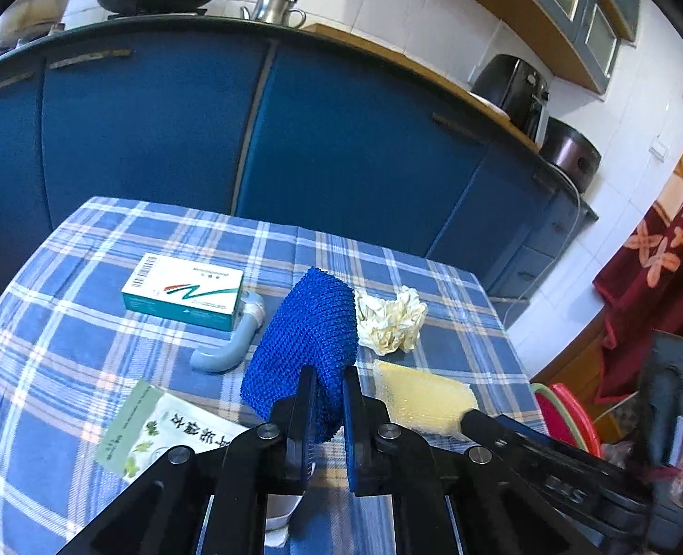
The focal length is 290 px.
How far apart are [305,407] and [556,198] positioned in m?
0.997

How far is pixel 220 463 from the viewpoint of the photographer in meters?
0.063

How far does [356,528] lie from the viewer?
0.122 meters

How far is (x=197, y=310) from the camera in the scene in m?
0.186

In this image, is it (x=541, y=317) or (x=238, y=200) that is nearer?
(x=238, y=200)

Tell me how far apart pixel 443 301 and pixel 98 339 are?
0.343 metres

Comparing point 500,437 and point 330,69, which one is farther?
point 330,69

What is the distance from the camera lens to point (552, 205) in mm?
736

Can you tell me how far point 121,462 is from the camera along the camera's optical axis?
0.087 meters

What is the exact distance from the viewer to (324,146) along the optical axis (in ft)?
1.482

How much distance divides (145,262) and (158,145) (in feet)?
0.919

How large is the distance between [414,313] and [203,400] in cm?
16.6

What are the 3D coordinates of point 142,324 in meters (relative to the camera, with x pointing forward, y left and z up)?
(0.175, 0.145, -0.032)

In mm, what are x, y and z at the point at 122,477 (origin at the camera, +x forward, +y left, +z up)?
(82, 102, -91)

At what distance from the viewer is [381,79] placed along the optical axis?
0.392 m

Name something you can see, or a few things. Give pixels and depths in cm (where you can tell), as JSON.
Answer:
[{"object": "green-print sachet", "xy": [159, 429], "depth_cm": 10.9}, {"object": "grey pipe elbow", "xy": [237, 348], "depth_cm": 17.6}, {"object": "blue knitted cloth", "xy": [304, 344], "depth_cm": 12.3}, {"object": "kettle", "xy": [274, 11]}]

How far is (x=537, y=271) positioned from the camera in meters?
0.989

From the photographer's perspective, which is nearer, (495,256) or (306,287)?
(306,287)
